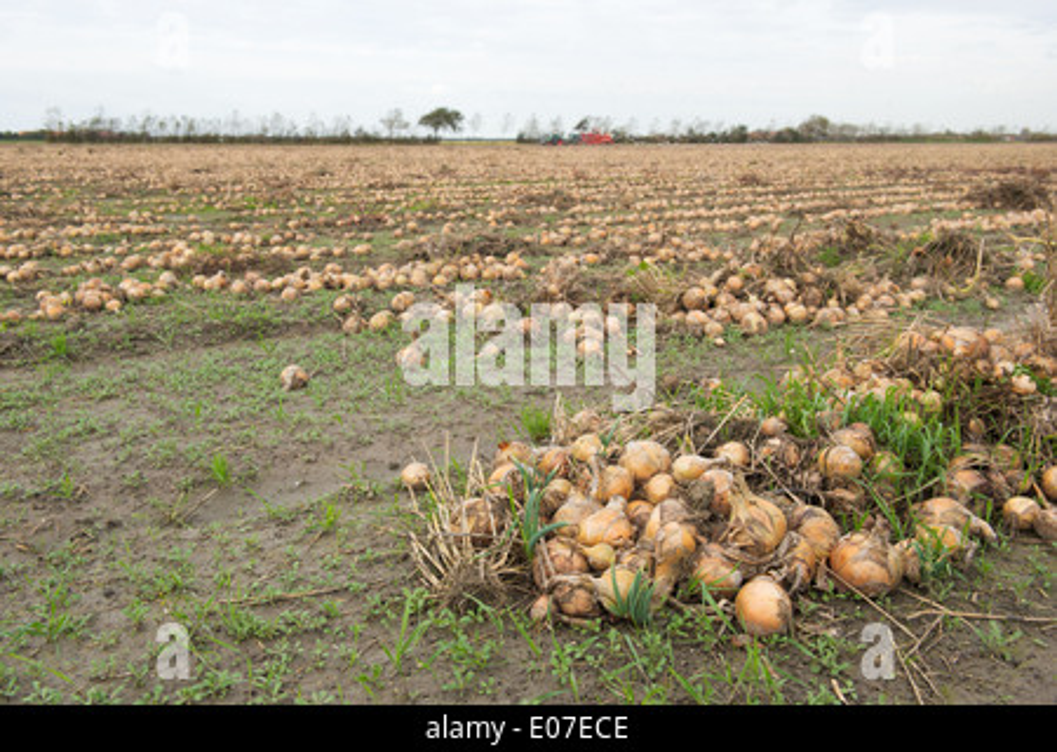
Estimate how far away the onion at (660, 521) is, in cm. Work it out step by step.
Endpoints: (640, 539), (686, 507)
Real span ~ 18.6 cm
Apparent span = sqrt((686 - 640)**2 + (539 - 507)**2) = 56 px
Focal length ~ 690 px
Distance from the camera = focal length * real span / apparent span = 690 * 18.6 / 56 = 229.2 cm
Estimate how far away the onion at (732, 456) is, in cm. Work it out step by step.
Endpoints: (714, 454), (750, 454)
Real span ~ 14.1 cm
Apparent span = 750 - 714 = 36 px
Distance from the camera = focal length * real span / apparent span = 690 * 14.1 / 36 = 270.2 cm
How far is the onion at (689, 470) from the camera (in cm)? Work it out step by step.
Endpoints: (671, 466), (710, 466)
Real span ~ 14.3 cm
Apparent span = 710 - 671 = 39 px
Distance from the camera = focal length * real span / apparent span = 690 * 14.3 / 39 = 253.0 cm
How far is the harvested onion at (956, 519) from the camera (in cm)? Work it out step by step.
Endpoints: (914, 507), (994, 530)
Real span ~ 30.0 cm
Apparent span = sqrt((994 - 914)**2 + (530 - 507)**2) = 83 px
Distance from the camera = focal length * real span / apparent span = 690 * 30.0 / 83 = 249.4 cm
